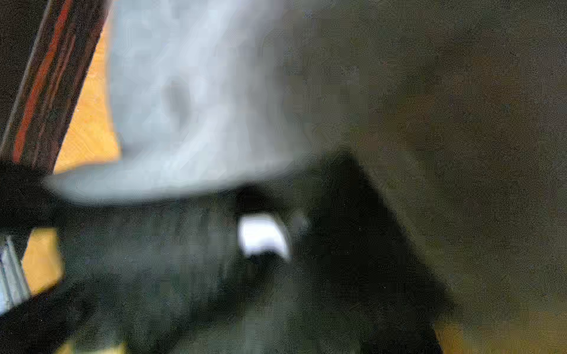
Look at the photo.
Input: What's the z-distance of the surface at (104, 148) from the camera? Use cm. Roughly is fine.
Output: 24 cm.
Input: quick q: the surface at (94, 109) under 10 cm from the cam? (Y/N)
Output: N.
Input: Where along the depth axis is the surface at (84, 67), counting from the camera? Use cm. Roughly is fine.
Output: 31 cm.
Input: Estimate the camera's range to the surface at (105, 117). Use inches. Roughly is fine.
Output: Around 10 in.
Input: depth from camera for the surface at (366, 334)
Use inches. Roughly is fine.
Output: Depth: 3 in.
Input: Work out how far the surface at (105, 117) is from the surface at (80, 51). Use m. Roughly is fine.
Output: Straight line: 0.15 m.
